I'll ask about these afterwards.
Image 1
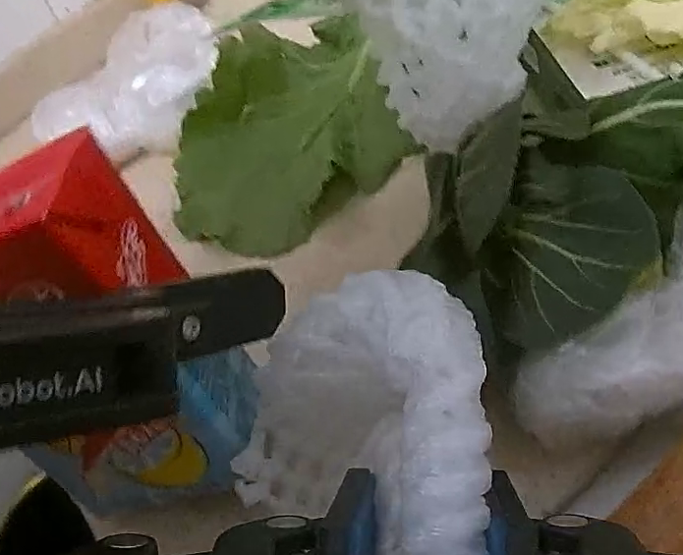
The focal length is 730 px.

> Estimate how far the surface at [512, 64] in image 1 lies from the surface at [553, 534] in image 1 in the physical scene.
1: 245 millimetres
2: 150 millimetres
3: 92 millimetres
2
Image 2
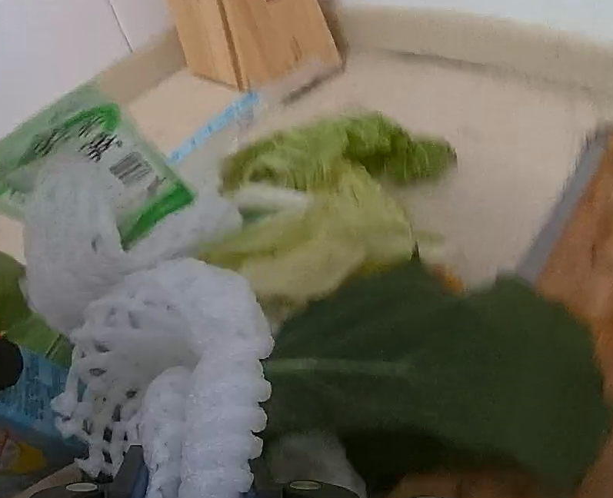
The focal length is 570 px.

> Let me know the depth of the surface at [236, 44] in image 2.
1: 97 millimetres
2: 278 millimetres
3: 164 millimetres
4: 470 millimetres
4
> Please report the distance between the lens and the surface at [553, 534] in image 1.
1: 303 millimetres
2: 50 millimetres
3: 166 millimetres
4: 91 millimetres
4
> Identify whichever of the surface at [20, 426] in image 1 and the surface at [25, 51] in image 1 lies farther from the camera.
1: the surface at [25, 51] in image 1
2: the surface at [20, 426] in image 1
1
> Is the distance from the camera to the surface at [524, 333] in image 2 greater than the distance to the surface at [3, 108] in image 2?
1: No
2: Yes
1
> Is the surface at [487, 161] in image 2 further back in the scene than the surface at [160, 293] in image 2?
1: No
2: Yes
2
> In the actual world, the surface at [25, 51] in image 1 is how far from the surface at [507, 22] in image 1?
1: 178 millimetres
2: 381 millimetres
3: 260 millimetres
2
